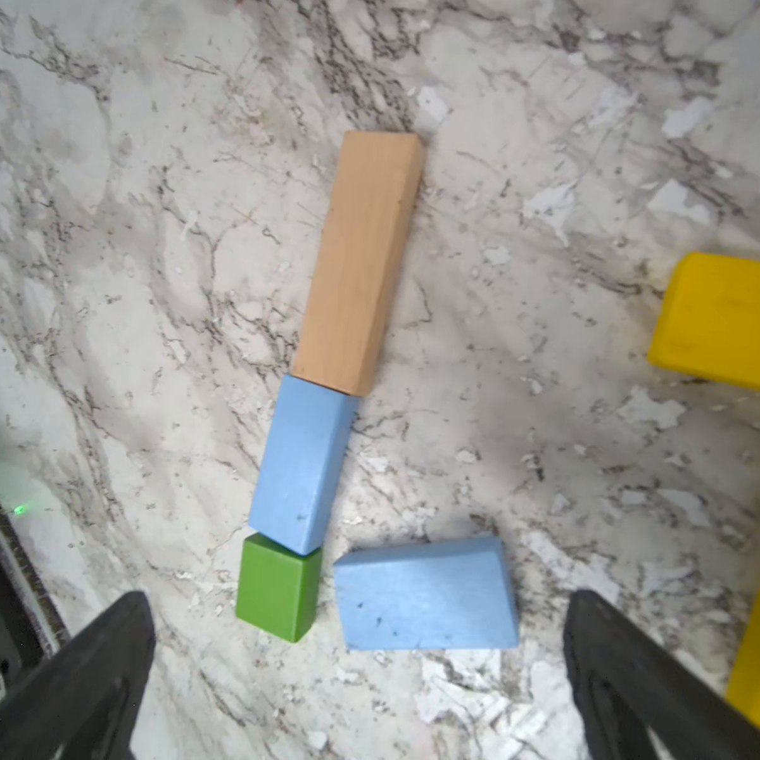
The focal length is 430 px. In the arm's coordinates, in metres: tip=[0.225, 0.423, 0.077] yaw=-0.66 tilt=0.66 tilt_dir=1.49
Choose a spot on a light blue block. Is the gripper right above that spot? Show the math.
Light blue block: at (422, 595)
Going straight down, the gripper lands at: (413, 546)
Error right in the image ≈ 0.003 m
Error up in the image ≈ -0.014 m
Image right, in the arm's axes = (cos(yaw), sin(yaw)) = (cos(-0.66), sin(-0.66)) = (0.790, -0.613)
Image up, in the arm's axes = (-sin(yaw), cos(yaw)) = (0.613, 0.790)
Move = error right · image right + error up · image up = 0.003 · (0.790, -0.613) + (-0.014) · (0.613, 0.790) = (-0.006, -0.013) m
Goal = tip + move = (0.225, 0.423) + (-0.006, -0.013) = (0.219, 0.410) m
Length of the move = √((-0.006)² + (-0.013)²) = 0.014 m
Lined up (within 0.02 m)? 0.014 < 0.02, so yes
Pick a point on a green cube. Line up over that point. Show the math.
Green cube: at (278, 576)
Going straight down, the gripper lands at: (413, 546)
Error right in the image ≈ -0.054 m
Error up in the image ≈ -0.017 m
Image right, in the arm's axes = (cos(yaw), sin(yaw)) = (cos(-0.66), sin(-0.66)) = (0.790, -0.613)
Image up, in the arm's axes = (-sin(yaw), cos(yaw)) = (0.613, 0.790)
Move = error right · image right + error up · image up = -0.054 · (0.790, -0.613) + (-0.017) · (0.613, 0.790) = (-0.053, 0.020) m
Goal = tip + move = (0.225, 0.423) + (-0.053, 0.020) = (0.172, 0.443) m
Length of the move = √((-0.053)² + 0.020²) = 0.057 m
Lined up already (within 0.02 m)? 0.057 ≥ 0.02, so no
